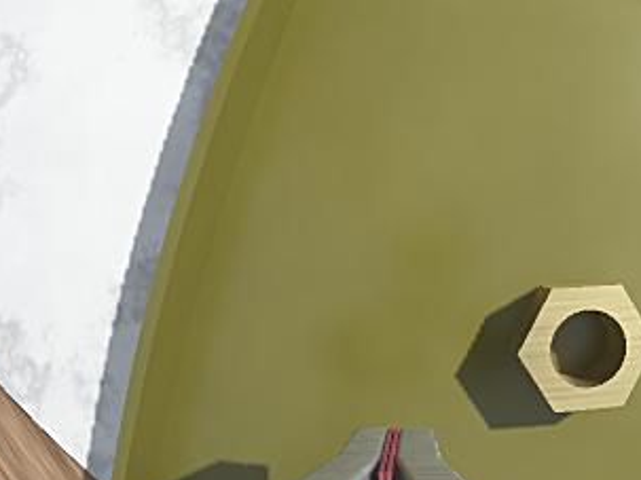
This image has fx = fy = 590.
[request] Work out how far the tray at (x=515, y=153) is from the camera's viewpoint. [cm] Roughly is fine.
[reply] 19
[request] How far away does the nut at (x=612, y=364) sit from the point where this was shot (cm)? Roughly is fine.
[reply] 17
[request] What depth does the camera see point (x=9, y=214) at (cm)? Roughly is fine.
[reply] 23
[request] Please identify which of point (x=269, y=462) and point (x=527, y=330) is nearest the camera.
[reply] point (x=527, y=330)
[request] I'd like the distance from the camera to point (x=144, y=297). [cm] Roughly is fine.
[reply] 22
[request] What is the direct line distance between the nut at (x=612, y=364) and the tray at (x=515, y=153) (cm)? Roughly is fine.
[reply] 8
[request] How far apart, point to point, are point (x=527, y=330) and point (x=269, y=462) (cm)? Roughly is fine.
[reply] 10
